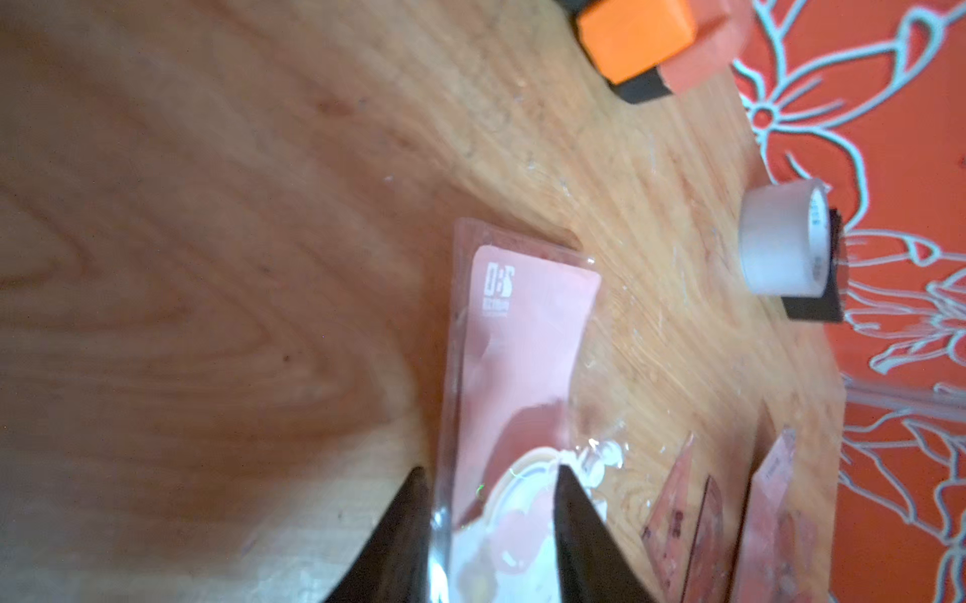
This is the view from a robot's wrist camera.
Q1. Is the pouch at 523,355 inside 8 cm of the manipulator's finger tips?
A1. Yes.

